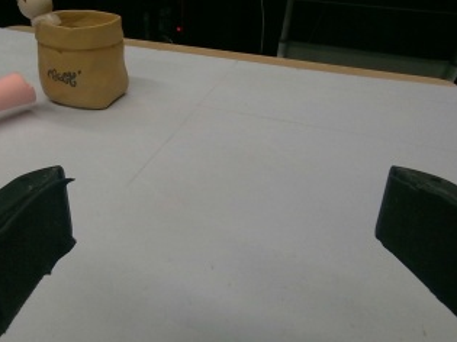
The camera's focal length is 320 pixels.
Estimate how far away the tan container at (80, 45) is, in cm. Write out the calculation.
Real span ≈ 7.7 cm
Edges: (38, 63), (122, 55)
Span in the image = sqrt((122 - 38)^2 + (63 - 55)^2) = 84 px
Depth = focal length * real span / span in the image = 320 * 7.7 / 84 = 29.3 cm
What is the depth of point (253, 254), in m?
0.17
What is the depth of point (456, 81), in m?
1.34
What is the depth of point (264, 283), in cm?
15.8
